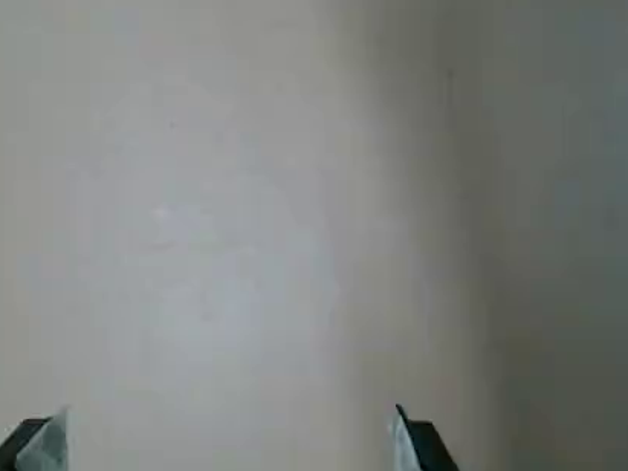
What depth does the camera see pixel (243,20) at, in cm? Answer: 48.5 centimetres
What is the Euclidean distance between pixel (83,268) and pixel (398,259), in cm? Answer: 28.8 centimetres
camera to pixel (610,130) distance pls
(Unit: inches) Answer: 20.1 inches
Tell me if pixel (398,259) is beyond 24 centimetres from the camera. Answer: yep
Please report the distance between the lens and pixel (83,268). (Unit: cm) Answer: 53.5 centimetres
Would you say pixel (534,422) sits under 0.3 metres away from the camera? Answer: nope
